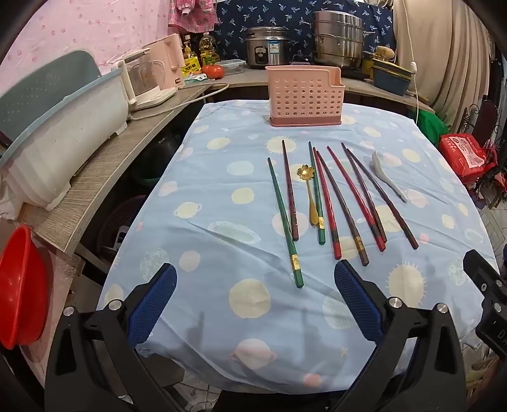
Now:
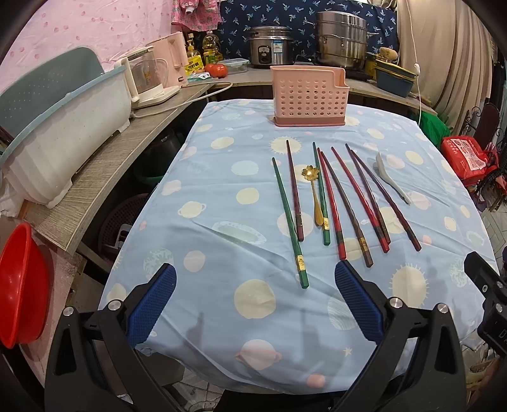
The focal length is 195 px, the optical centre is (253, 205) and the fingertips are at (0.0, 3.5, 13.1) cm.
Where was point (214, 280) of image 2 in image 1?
[209, 280]
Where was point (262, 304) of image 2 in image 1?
[256, 304]
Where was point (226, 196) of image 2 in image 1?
[222, 195]
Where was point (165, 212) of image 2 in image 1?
[161, 212]
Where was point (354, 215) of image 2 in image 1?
[350, 214]
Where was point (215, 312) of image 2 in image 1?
[211, 312]
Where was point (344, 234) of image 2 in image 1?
[339, 232]
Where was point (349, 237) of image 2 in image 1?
[345, 236]
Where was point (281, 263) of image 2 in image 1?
[276, 262]
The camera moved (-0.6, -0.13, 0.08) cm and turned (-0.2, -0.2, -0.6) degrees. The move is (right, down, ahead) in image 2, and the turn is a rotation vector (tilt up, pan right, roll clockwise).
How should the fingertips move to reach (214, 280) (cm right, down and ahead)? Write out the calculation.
Same point in image 1: (209, 280)
Lens distortion: small
Without the rotation = (209, 280) rotated by (0.2, 0.2, 0.6) degrees = (209, 279)
Shift in x = 209 - 214 = -5 px, too small to triangulate
Depth by eye: about 21.4 cm
Right of the camera: about -4.6 cm
Down from the camera: about 8.8 cm
From the fingertips = (right, down, depth) - fingertips = (-4.6, 8.8, 21.4) - (0.0, 3.5, 13.1) = (-4.6, 5.3, 8.3) cm
Would the fingertips close on that exact spot? no
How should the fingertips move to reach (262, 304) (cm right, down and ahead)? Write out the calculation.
Same point in image 1: (256, 304)
Lens distortion: small
Without the rotation = (256, 304) rotated by (0.2, 0.2, 0.6) degrees = (256, 303)
Shift in x = 256 - 262 = -6 px, too small to triangulate
Depth by eye: about 19.1 cm
Right of the camera: about 0.9 cm
Down from the camera: about 10.7 cm
From the fingertips = (right, down, depth) - fingertips = (0.9, 10.7, 19.1) - (0.0, 3.5, 13.1) = (0.9, 7.2, 6.0) cm
Would the fingertips close on that exact spot? no
